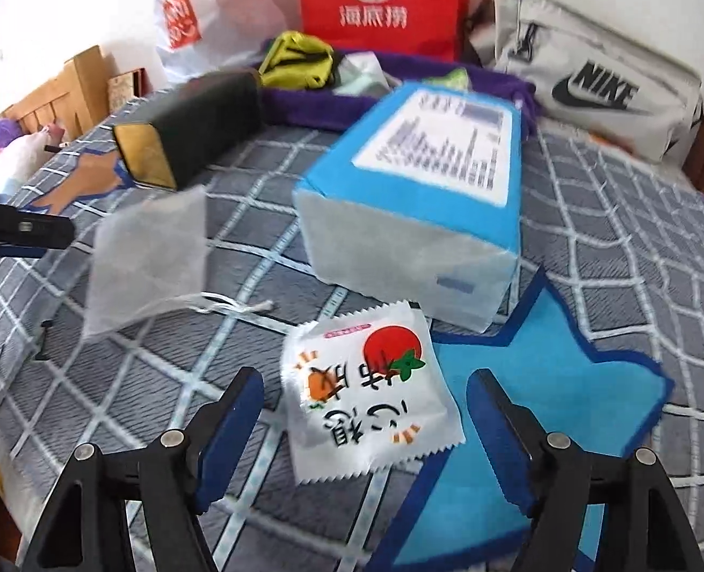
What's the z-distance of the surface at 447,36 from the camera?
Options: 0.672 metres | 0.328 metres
0.328 metres
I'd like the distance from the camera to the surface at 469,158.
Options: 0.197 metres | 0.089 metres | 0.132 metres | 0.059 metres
0.132 metres
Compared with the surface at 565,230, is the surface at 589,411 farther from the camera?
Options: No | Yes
No
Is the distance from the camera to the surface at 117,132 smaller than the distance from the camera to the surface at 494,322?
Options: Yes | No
No
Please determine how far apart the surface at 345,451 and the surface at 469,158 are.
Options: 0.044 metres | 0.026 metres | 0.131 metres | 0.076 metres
0.131 metres
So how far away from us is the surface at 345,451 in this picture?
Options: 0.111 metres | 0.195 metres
0.111 metres
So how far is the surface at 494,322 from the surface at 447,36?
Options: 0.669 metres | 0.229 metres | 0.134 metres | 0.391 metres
0.391 metres
